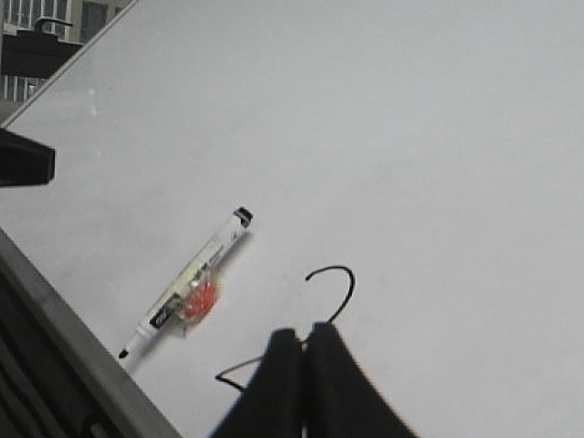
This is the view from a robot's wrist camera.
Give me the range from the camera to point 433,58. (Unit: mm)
480 millimeters
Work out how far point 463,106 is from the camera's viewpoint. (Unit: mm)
433 millimeters
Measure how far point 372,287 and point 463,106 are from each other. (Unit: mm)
150 millimeters
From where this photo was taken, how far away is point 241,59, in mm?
640 millimeters
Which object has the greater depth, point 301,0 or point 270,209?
point 301,0
